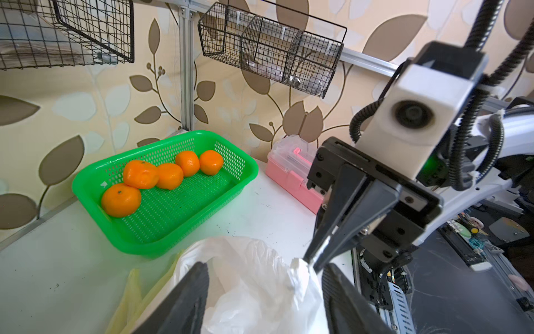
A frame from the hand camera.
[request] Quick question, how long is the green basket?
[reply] ~37.4 centimetres.
